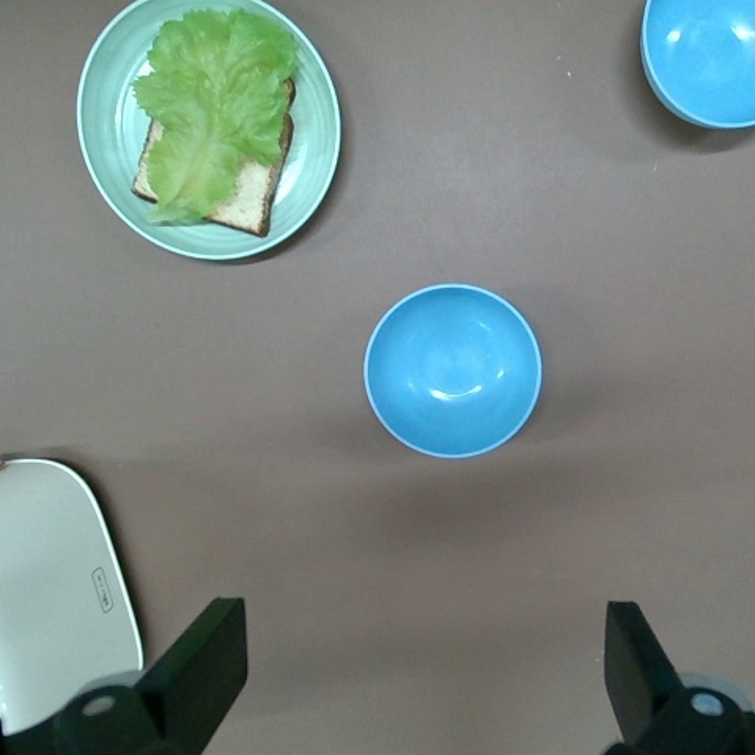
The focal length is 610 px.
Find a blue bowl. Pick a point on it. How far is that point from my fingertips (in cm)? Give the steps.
Where the fingertips would meet: at (429, 614), depth ~ 16.4 cm
Blue bowl: at (453, 365), depth ~ 49.7 cm
Ahead = object depth - fingertip depth = 49.7 - 16.4 = 33.3 cm
Right of the fingertips ~ -0.1 cm
Down from the fingertips ~ -7.7 cm
Distance = sqrt(ahead**2 + right**2 + down**2) = sqrt(33.3**2 + (-0.1)**2 + (-7.7)**2) = 34.2 cm
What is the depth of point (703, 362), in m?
0.52
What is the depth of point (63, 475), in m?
0.50
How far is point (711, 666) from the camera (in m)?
0.56
